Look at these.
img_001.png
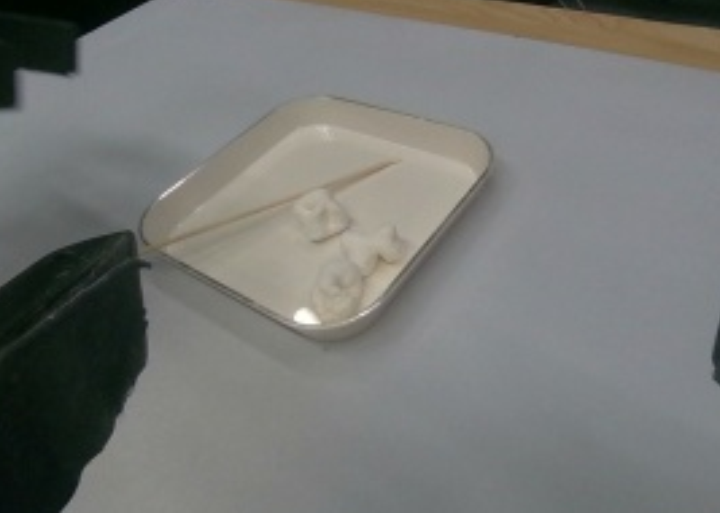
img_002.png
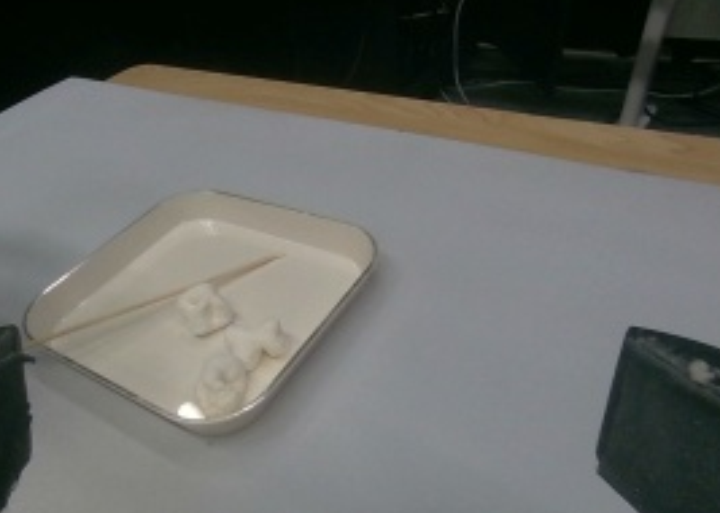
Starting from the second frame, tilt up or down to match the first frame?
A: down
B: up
A: down
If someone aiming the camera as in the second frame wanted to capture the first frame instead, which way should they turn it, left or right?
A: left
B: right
A: left
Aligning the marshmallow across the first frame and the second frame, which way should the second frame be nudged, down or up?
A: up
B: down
A: up
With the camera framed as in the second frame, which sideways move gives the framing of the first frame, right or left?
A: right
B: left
B: left
